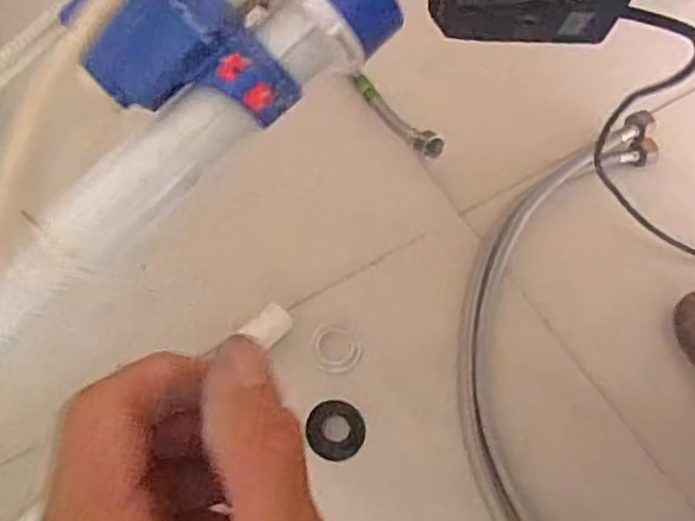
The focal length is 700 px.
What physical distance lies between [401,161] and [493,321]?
0.156 m

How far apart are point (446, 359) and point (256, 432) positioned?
38.4cm

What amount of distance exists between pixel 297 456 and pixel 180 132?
0.173 m

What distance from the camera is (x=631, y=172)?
612 mm

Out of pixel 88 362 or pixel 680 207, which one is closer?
pixel 88 362

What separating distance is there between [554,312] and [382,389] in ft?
0.514

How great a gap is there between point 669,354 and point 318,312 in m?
0.274

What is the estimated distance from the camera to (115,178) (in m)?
0.295

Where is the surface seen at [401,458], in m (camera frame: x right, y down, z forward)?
(0.038, 0.143, 0.511)

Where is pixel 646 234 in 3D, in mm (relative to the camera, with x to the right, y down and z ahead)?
(246, -22, 588)

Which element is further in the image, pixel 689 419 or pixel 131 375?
pixel 689 419

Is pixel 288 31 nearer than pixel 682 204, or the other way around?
pixel 288 31

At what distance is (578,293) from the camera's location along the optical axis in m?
0.575

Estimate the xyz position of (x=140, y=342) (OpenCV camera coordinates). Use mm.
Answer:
(-162, 64, 540)

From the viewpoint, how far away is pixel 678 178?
0.603 m

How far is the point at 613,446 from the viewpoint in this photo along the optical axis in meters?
0.522

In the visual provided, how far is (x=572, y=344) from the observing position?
55.9 cm

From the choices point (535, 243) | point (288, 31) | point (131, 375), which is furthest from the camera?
point (535, 243)

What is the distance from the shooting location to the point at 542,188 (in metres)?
0.596

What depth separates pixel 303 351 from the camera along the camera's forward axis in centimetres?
51.8

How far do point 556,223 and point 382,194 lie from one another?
147mm

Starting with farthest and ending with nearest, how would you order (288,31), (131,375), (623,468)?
1. (623,468)
2. (288,31)
3. (131,375)

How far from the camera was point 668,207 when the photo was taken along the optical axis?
604 mm
